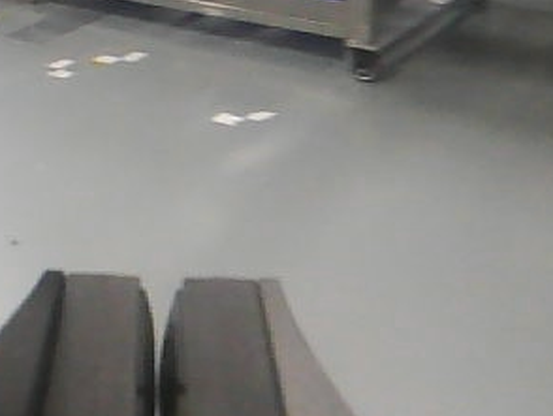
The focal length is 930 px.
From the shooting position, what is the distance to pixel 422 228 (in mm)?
1906

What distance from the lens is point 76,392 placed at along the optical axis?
9.3cm

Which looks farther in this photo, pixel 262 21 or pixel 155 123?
pixel 262 21

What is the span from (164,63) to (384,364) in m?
1.38

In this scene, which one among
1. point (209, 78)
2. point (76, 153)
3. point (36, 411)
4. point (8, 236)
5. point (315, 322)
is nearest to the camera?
point (36, 411)

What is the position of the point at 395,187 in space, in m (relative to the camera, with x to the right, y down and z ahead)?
(0.252, -0.047, 2.047)

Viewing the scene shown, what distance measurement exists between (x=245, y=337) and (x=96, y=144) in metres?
2.17

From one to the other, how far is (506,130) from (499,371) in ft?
2.81

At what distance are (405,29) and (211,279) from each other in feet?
9.02

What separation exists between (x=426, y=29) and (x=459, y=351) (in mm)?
1477

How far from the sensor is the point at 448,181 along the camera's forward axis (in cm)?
206.3

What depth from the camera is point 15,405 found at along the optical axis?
0.09 meters

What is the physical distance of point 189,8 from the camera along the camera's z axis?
279.4 centimetres

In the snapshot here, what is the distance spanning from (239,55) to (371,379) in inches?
55.01

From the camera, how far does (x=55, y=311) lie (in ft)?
0.34

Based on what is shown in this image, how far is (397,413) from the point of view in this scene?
57.86 inches

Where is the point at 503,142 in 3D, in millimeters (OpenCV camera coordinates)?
(510, -155, 2218)

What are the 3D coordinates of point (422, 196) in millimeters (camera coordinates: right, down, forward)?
(300, -27, 2007)

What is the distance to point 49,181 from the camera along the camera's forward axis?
206.9cm

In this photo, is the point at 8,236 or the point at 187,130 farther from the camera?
the point at 187,130

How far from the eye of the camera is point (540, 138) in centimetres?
223.5

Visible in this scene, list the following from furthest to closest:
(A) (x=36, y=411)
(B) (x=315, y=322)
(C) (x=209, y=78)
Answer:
(C) (x=209, y=78) > (B) (x=315, y=322) > (A) (x=36, y=411)

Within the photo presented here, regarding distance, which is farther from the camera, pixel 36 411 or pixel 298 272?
pixel 298 272
